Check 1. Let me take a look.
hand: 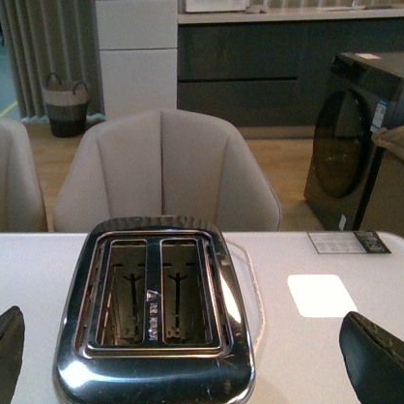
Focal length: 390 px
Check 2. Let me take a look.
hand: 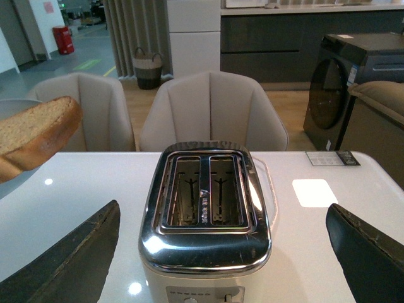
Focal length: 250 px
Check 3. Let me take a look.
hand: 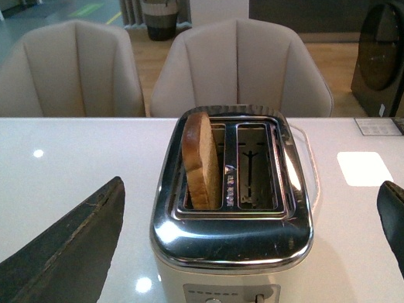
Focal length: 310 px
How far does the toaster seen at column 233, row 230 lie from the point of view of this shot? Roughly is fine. 27 cm
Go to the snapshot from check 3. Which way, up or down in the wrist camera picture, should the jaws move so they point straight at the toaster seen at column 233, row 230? Down
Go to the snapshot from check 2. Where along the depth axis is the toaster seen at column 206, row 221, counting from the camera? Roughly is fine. 30 cm
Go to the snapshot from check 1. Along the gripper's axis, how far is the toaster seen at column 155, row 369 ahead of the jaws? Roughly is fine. 11 cm
